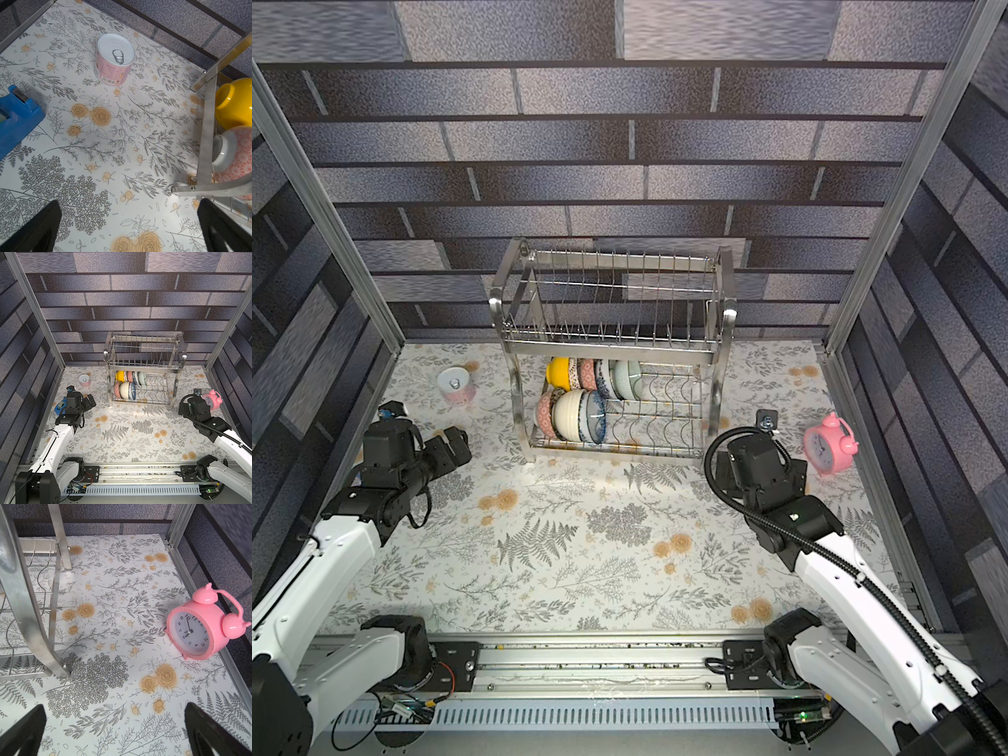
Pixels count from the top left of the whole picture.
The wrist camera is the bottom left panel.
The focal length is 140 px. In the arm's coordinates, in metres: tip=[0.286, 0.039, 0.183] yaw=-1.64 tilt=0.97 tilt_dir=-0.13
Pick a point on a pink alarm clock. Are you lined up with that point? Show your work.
Pink alarm clock: at (198, 632)
Spot straight below the gripper: (106, 713)
Error right in the picture ≈ 0.164 m
Error up in the picture ≈ 0.123 m
Picture right, in the arm's axes = (cos(yaw), sin(yaw)) = (cos(-1.64), sin(-1.64)) = (-0.069, -0.998)
Picture up, in the arm's axes = (-sin(yaw), cos(yaw)) = (0.998, -0.069)
Move = error right · picture right + error up · picture up = 0.164 · (-0.069, -0.998) + 0.123 · (0.998, -0.069) = (0.111, -0.172) m
Target = tip + move = (0.286, 0.039) + (0.111, -0.172) = (0.397, -0.133) m
Distance to move = √(0.111² + (-0.172)²) = 0.205 m
Lined up (within 0.02 m)? 0.205 ≥ 0.02, so no
